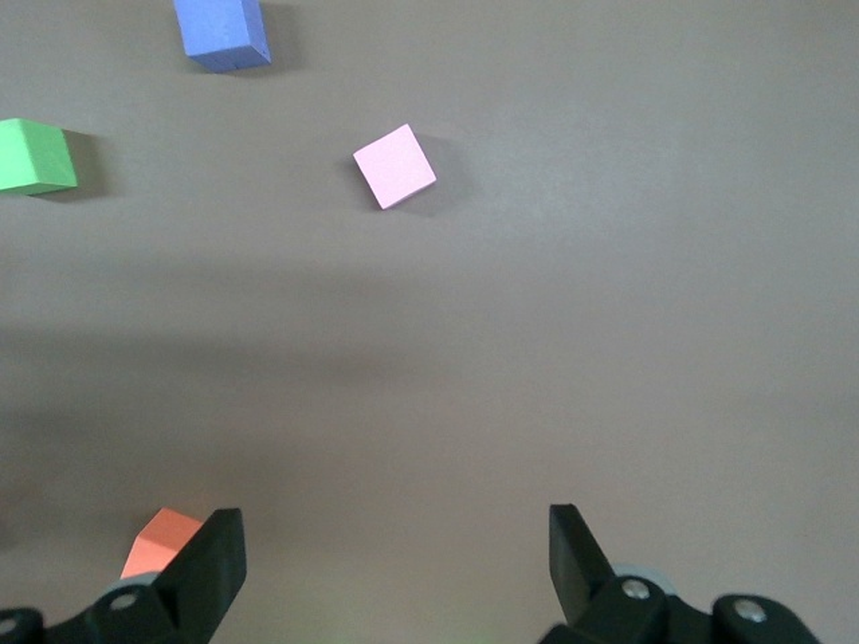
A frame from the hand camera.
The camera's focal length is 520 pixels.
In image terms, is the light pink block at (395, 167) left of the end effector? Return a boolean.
True
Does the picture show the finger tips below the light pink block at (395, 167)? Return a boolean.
True.
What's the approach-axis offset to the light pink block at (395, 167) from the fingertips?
353 millimeters.
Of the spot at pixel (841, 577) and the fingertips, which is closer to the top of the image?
The fingertips.
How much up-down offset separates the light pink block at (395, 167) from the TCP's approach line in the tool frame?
Up 170 millimeters.
